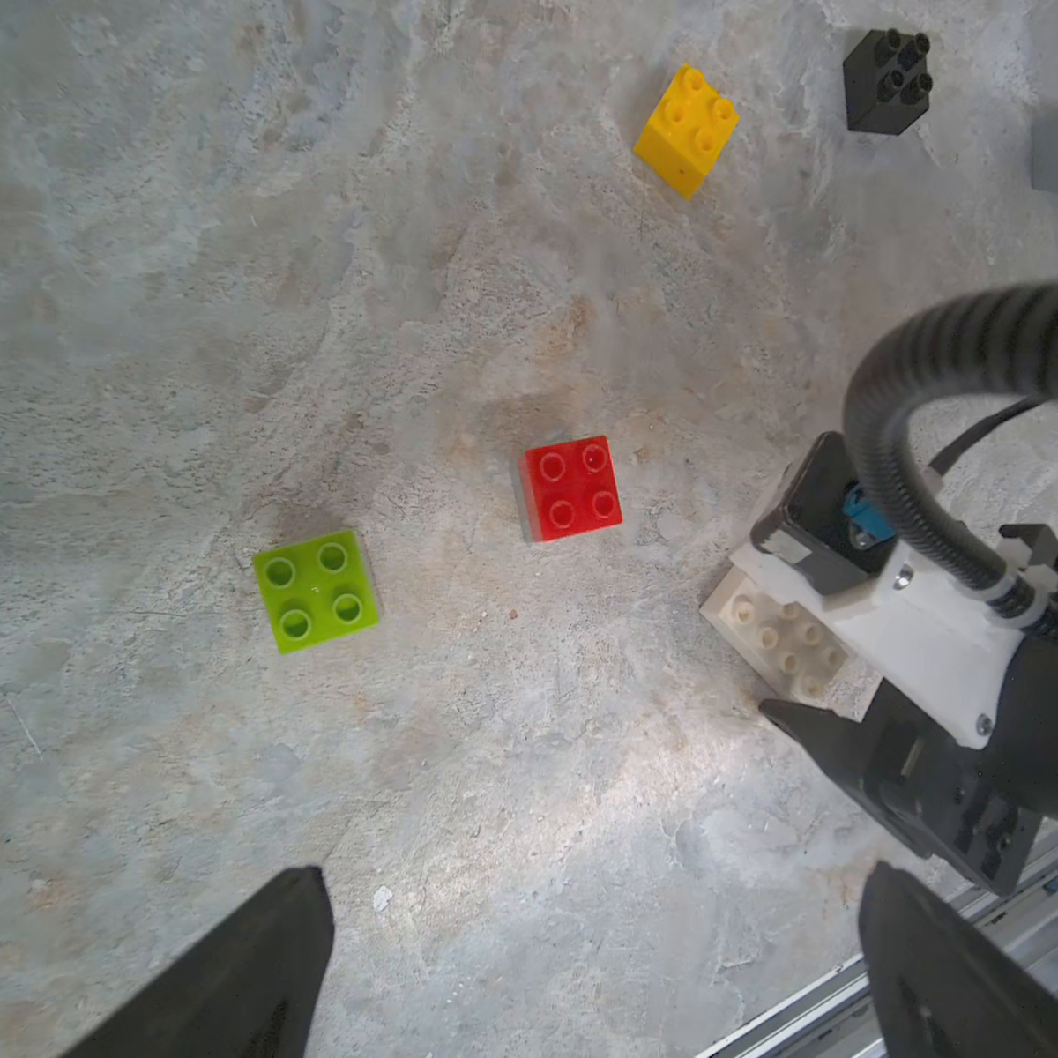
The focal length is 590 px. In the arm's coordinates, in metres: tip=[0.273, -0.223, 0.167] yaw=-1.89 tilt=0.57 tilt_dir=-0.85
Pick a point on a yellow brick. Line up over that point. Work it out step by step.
Yellow brick: at (695, 119)
Going straight down, the gripper lands at: (482, 696)
Offset right in the image: about 0.084 m
Offset up in the image: about 0.221 m
Image right, in the arm's axes = (cos(yaw), sin(yaw)) = (cos(-1.89), sin(-1.89)) = (-0.314, -0.949)
Image up, in the arm's axes = (-sin(yaw), cos(yaw)) = (0.949, -0.314)
Move = offset right * image right + offset up * image up = 0.084 * (-0.314, -0.949) + 0.221 * (0.949, -0.314) = (0.183, -0.149) m
Target = tip + move = (0.273, -0.223) + (0.183, -0.149) = (0.456, -0.372) m
Distance to move = sqrt(0.183^2 + (-0.149)^2) = 0.236 m
Lined up before moving (within 0.02 m)? 0.236 >= 0.02, so no
